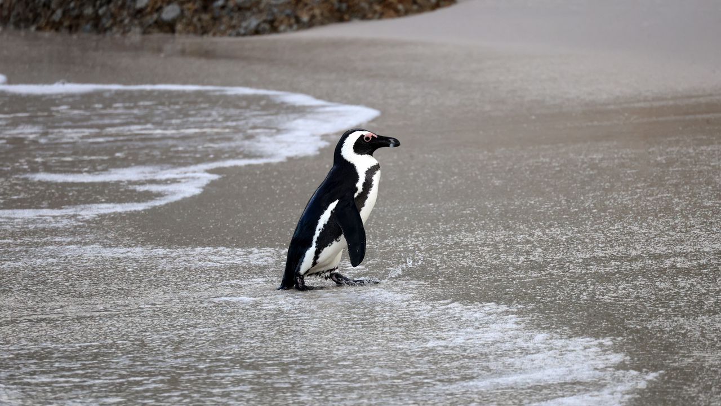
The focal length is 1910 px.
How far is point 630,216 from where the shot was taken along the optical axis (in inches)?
364

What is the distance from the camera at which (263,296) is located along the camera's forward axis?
23.6 feet

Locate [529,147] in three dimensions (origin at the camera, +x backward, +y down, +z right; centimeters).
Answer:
(-1321, -38, 117)

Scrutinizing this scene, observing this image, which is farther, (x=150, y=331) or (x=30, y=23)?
(x=30, y=23)

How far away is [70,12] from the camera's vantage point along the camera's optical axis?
37.9 metres

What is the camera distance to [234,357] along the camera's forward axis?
5844mm

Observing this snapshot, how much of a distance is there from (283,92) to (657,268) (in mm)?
13120

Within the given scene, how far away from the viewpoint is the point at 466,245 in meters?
8.52

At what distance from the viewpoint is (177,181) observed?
12.1 meters

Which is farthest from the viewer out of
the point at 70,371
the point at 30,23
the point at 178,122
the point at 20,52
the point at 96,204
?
the point at 30,23

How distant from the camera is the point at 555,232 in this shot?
8.80m

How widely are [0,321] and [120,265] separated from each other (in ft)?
5.13

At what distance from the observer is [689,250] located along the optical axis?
793 centimetres

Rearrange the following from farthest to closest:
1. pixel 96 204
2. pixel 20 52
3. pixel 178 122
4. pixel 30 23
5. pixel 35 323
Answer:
pixel 30 23 → pixel 20 52 → pixel 178 122 → pixel 96 204 → pixel 35 323

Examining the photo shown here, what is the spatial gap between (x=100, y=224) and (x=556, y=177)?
112 inches

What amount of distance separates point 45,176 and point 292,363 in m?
7.14

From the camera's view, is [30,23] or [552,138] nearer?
[552,138]

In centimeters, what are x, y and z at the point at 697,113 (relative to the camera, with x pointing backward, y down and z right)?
(-1503, -70, 265)

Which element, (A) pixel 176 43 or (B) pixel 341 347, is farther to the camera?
(A) pixel 176 43

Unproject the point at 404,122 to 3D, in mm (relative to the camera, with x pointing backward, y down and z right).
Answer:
(-16109, -677, 373)

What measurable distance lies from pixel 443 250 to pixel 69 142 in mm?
7503

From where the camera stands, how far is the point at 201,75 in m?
23.5

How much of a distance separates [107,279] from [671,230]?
2.55 metres
